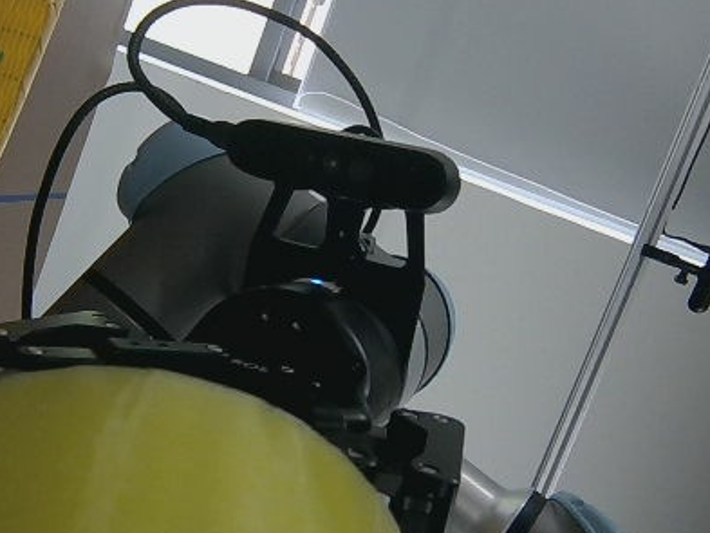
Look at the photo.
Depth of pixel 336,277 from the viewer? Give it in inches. Its depth is about 13.9 in.
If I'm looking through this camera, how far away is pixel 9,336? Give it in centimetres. 21.8 cm from the camera.
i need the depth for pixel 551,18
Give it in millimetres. Maybe 2188 mm.
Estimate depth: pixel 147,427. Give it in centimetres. Somewhere near 12.2 cm.
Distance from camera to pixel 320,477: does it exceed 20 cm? no
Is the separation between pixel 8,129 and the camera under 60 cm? no
